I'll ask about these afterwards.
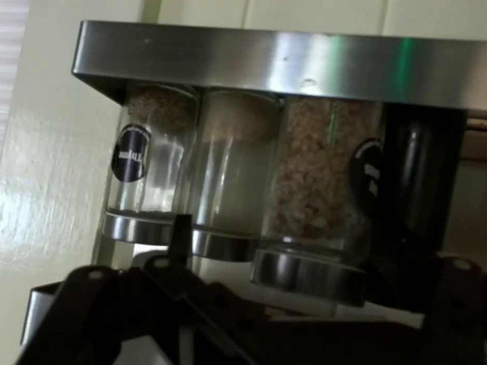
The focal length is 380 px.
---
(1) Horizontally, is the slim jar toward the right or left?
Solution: left
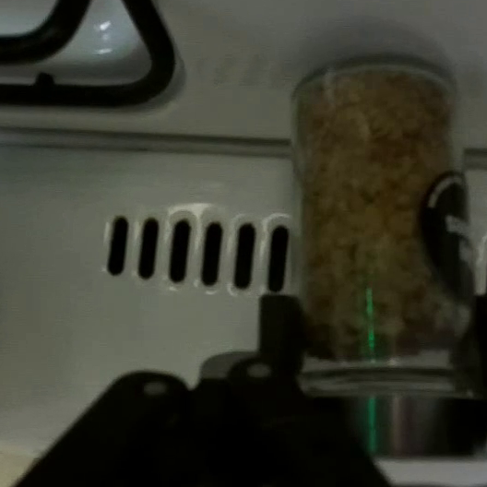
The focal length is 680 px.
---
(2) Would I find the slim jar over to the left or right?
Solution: right
